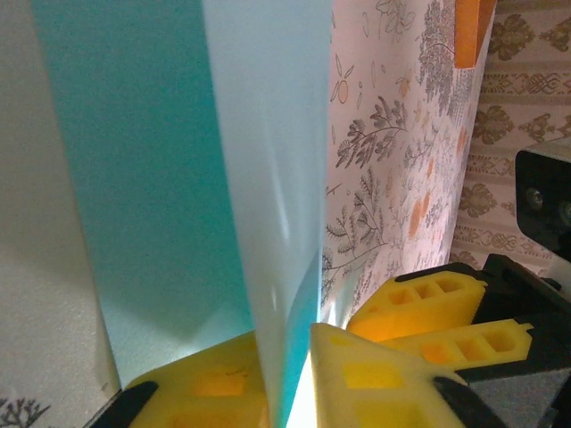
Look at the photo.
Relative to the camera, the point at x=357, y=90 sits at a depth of 0.157 m.
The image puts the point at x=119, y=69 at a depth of 0.065 m.
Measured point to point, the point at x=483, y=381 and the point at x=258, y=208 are 0.091 m apart.
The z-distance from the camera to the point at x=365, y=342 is 0.079 m.
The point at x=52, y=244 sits 0.061 m from the camera.
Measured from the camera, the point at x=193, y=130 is 0.083 m away.
